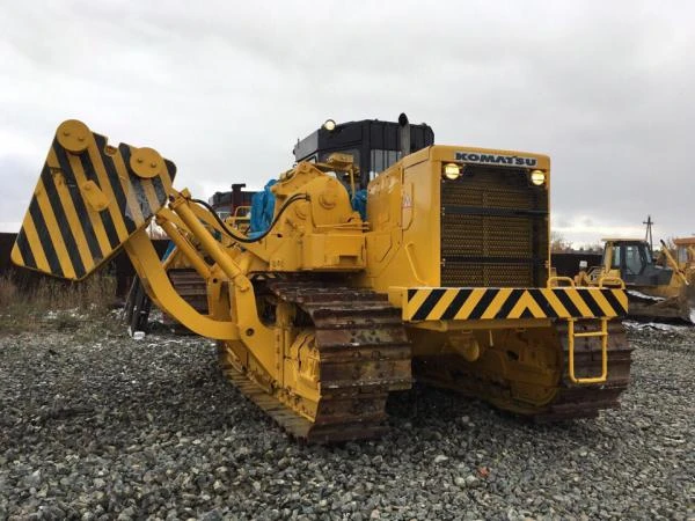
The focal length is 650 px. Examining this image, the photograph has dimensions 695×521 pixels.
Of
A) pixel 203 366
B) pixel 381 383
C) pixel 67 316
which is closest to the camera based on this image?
pixel 381 383

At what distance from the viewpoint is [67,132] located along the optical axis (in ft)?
15.8

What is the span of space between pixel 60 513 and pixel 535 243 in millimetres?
3896

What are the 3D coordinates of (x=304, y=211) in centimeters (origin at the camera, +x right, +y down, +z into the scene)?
(-40, -45, 603)

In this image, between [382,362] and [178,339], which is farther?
[178,339]

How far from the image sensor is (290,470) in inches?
168

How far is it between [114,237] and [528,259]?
3278 millimetres

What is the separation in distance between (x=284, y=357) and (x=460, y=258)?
1687 mm

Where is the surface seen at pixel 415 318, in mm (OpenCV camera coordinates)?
(472, 408, 4555)

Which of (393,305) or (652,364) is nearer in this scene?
(393,305)

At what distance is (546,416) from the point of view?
5480 mm

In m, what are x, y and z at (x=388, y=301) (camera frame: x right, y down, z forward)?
(0.31, 0.31, 4.95)

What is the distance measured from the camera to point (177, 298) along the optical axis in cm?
550

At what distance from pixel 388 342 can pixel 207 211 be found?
2.30 meters

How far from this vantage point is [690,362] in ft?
32.9

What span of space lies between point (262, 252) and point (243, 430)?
169 centimetres

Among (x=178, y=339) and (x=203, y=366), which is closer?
(x=203, y=366)

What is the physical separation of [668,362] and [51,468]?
8787 mm

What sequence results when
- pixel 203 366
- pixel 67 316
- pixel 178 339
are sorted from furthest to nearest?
1. pixel 67 316
2. pixel 178 339
3. pixel 203 366

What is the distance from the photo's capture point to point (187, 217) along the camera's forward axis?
213 inches

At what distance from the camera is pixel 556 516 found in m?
3.82

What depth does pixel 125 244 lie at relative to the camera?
17.1ft

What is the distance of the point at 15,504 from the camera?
3773mm
